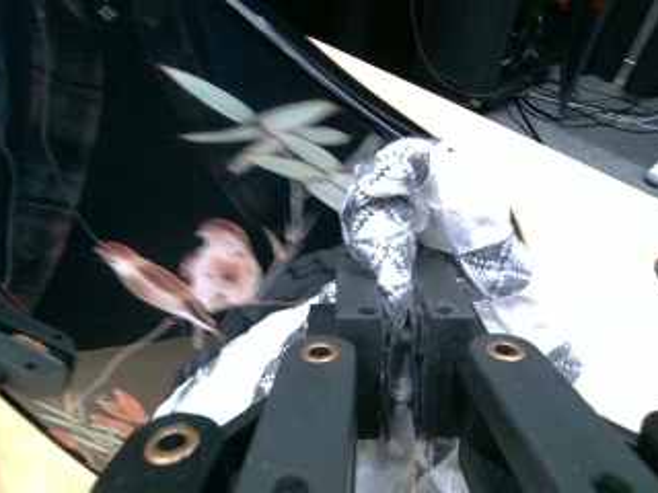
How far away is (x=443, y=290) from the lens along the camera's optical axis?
8.0 centimetres

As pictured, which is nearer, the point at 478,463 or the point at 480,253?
the point at 478,463

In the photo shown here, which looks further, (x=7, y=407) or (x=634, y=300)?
(x=634, y=300)

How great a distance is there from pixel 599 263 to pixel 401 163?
1.114 feet

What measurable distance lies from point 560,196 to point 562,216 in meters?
0.029

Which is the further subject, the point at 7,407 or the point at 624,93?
the point at 624,93

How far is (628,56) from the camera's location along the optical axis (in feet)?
5.923

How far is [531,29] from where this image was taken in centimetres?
163.1

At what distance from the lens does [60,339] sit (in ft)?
0.572

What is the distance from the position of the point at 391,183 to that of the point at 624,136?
1940 mm

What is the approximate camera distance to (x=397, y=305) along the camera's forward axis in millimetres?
84

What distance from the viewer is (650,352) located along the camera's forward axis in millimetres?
298

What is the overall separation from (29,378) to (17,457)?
126 mm

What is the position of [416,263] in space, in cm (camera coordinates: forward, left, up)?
(9.0, -1.8, -0.4)

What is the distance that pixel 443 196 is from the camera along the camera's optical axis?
8.7 cm

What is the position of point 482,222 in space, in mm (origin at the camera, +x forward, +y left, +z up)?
(87, -30, 5)

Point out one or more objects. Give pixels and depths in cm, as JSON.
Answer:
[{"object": "bunched cloth", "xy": [397, 206], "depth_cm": 8.7}]

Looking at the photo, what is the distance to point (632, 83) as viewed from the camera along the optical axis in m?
1.774
